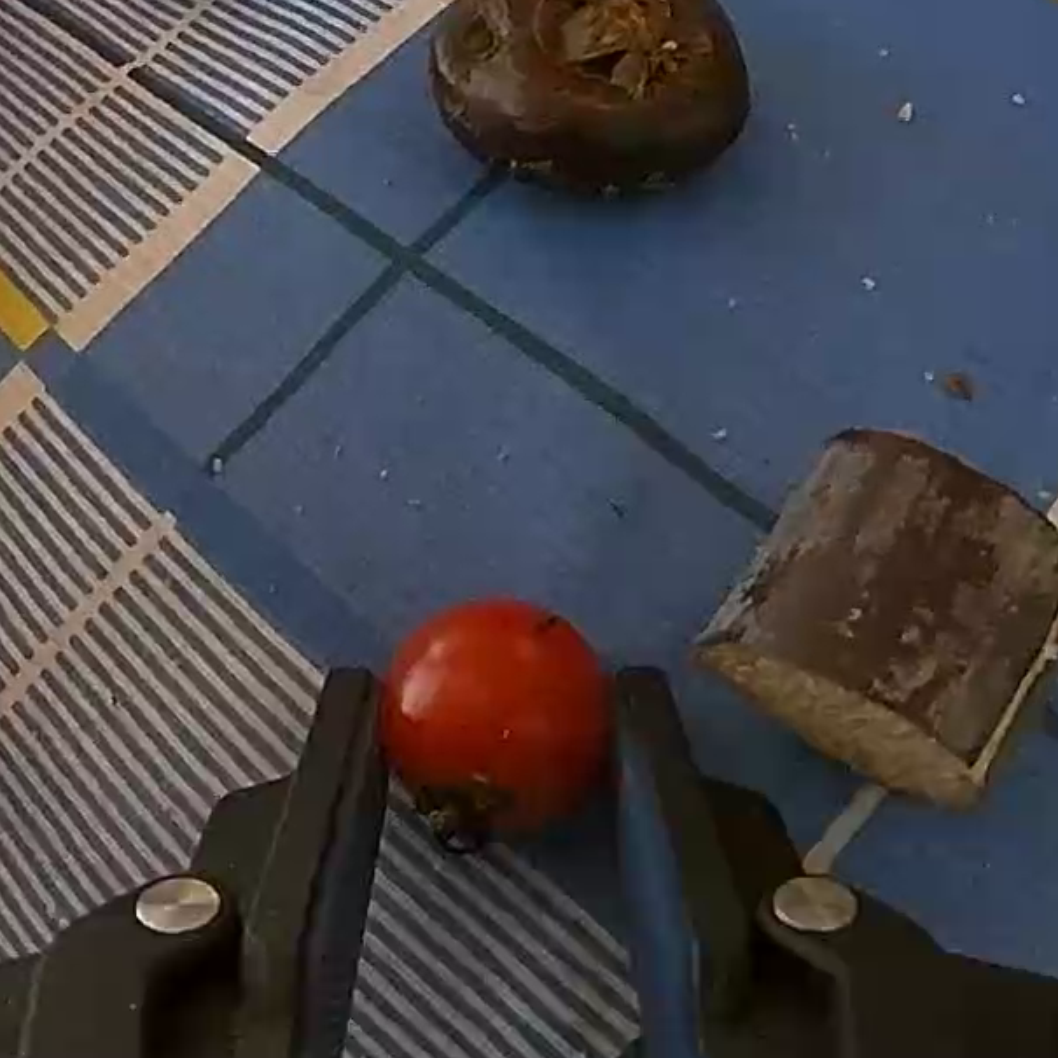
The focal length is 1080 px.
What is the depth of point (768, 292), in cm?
14.5
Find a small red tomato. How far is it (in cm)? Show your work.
Location: (499, 695)
Opposite edges: (431, 619), (562, 816)
Size in pixels = sqrt((562 - 431)^2 + (816 - 619)^2) = 237 px
Actual size ≈ 2.6 cm
Distance from the camera = focal length * actual size / size in pixels = 1080 * 2.6 / 237 = 11.8 cm
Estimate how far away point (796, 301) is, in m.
0.143
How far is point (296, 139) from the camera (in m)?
0.172
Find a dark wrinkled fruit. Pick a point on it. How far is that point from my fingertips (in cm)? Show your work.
Where the fingertips would meet: pixel (503, 710), depth ≈ 12.9 cm
Dark wrinkled fruit: pixel (586, 63), depth ≈ 14.1 cm
Forward = object depth - fingertip depth = 14.1 - 12.9 = 1.2 cm
Right of the fingertips ≈ 1.2 cm
Down from the fingertips ≈ -8.4 cm
Straight-line distance = sqrt(forward^2 + right^2 + down^2) = sqrt(1.2^2 + 1.2^2 + (-8.4)^2) = 8.6 cm
